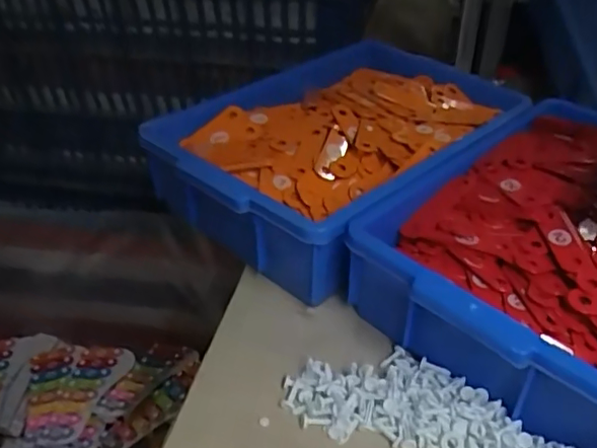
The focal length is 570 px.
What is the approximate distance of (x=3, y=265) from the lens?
3.648 feet

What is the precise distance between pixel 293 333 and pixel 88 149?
81.7 cm

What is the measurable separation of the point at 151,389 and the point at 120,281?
216 millimetres

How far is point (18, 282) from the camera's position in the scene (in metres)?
1.146

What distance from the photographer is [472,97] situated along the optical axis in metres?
0.649

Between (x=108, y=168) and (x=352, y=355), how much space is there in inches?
33.19

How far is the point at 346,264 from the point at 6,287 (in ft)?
3.009

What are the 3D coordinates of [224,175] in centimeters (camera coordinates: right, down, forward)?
(-6.2, -4.0, 48.0)

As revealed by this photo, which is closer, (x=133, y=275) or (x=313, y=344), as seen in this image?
(x=313, y=344)

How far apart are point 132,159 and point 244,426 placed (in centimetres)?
81.7

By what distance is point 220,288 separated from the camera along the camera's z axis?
40.06 inches

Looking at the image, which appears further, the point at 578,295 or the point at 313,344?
the point at 313,344

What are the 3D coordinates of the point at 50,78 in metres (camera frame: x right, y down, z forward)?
(-0.455, -0.267, 1.072)

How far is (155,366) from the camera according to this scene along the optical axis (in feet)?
3.736

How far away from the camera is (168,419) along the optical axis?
3.422ft

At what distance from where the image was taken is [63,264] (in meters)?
1.106

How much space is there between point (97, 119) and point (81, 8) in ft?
0.682

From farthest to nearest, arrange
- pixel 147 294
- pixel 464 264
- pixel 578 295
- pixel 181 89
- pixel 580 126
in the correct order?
pixel 147 294 → pixel 181 89 → pixel 580 126 → pixel 464 264 → pixel 578 295

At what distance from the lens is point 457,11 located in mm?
1032

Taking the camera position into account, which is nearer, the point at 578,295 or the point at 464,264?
the point at 578,295

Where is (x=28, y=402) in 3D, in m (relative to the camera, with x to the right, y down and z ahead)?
(-0.511, 0.340, 1.101)

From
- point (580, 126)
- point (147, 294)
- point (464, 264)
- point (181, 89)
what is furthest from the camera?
point (147, 294)

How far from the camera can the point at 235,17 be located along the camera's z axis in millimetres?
893
